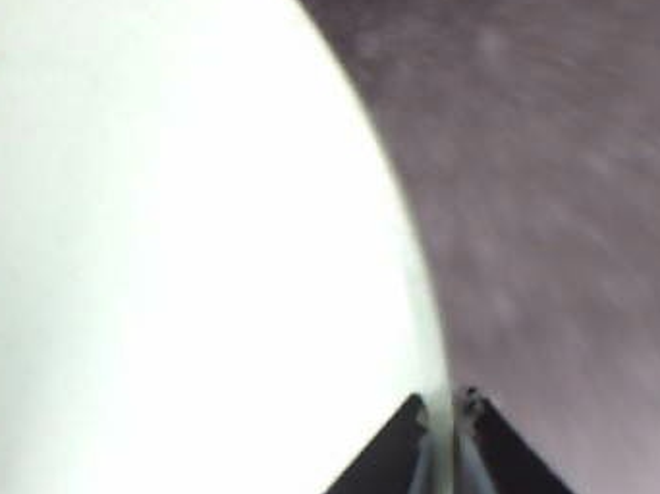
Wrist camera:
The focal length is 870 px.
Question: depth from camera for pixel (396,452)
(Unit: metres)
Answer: approximately 0.107 metres

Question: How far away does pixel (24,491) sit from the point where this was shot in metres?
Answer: approximately 0.201 metres

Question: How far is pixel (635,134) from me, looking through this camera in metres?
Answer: approximately 0.241 metres

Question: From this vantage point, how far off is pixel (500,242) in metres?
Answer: approximately 0.262 metres

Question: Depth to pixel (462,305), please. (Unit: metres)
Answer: approximately 0.269 metres

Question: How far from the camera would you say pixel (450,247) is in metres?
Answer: approximately 0.269 metres

